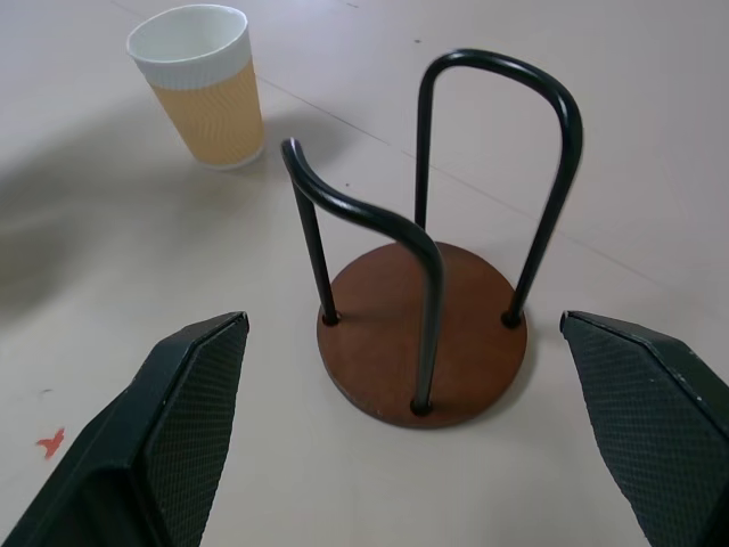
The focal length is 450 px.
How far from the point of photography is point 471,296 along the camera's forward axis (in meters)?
0.232

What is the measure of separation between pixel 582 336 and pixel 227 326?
0.074 metres

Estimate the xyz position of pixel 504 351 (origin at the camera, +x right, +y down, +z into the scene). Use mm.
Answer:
(69, 37, 212)

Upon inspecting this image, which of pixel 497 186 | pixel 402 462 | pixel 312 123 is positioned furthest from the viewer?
pixel 312 123

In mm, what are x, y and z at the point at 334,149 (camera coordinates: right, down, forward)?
(-17, -90, 325)

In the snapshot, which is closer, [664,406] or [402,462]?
[664,406]

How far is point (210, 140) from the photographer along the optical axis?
30.0 centimetres

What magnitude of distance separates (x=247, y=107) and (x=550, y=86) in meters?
0.213

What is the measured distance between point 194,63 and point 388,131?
0.142 meters

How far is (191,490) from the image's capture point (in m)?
0.069

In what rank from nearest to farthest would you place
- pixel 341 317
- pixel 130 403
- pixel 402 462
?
pixel 130 403, pixel 402 462, pixel 341 317

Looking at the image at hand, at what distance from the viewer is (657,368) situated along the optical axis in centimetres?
7.1

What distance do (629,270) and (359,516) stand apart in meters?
0.192

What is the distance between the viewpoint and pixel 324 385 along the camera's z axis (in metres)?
0.216

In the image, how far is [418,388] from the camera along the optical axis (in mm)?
181

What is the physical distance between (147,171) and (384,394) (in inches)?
9.52

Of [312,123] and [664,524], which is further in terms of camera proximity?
[312,123]

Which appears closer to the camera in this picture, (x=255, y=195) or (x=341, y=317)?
(x=341, y=317)

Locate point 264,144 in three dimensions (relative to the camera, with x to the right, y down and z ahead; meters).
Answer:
(-0.069, -0.097, 0.334)

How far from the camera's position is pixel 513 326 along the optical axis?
0.717 ft

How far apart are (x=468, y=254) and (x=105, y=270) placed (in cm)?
21.6

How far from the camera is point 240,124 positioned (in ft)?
0.976

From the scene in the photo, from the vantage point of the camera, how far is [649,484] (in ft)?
0.237
